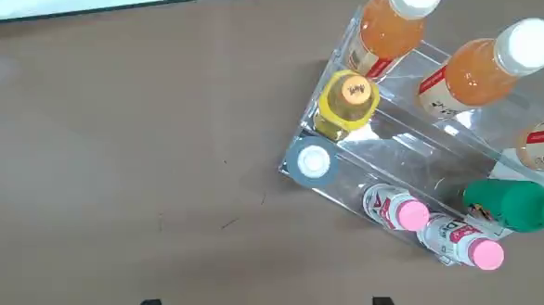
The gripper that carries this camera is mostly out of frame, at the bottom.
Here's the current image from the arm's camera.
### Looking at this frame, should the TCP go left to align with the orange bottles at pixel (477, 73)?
nope

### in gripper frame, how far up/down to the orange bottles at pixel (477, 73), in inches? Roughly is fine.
It's 5 in up in the gripper's frame.

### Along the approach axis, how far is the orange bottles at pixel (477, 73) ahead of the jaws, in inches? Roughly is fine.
7 in ahead.

